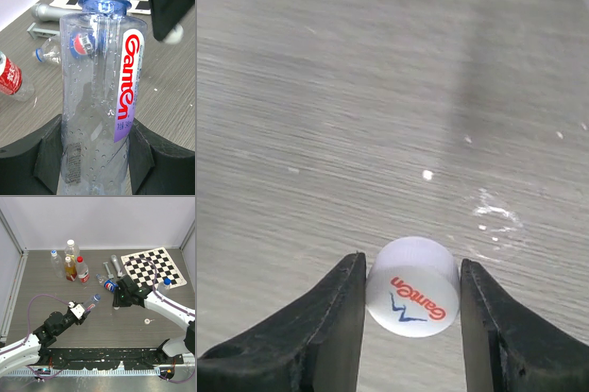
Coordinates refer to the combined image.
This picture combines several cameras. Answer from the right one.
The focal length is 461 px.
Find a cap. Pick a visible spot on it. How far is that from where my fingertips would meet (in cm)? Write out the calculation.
Where the fingertips would meet: at (412, 268), depth ~ 14.9 cm
Cap: at (412, 299), depth ~ 14.4 cm
Forward = object depth - fingertip depth = 14.4 - 14.9 = -0.5 cm
Right of the fingertips ~ 0.0 cm
Down from the fingertips ~ 0.9 cm
Straight-line distance = sqrt(forward**2 + right**2 + down**2) = sqrt((-0.5)**2 + 0.0**2 + 0.9**2) = 1.0 cm
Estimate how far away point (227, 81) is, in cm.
25.9
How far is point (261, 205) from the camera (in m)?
0.283
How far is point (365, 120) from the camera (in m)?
0.246
